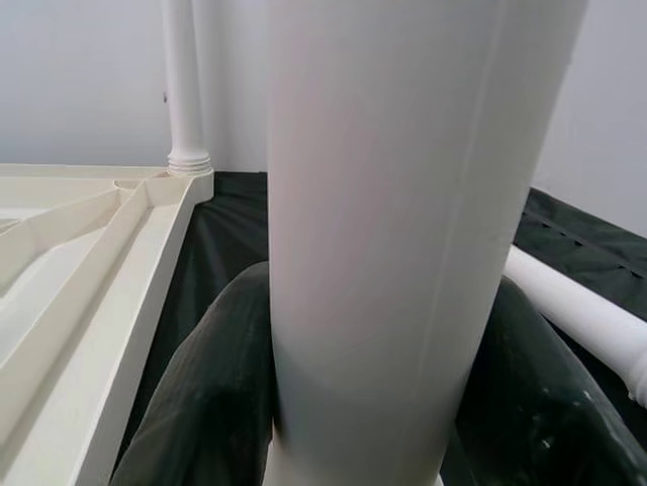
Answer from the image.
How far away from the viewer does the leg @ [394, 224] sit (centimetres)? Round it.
5 cm
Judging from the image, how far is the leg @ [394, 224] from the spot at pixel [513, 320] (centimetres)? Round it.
3 cm
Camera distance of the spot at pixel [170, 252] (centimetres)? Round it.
35 cm
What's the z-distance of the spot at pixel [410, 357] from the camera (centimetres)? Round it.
6 cm
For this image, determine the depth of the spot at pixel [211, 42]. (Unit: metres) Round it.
0.52 m
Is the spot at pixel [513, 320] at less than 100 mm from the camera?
yes
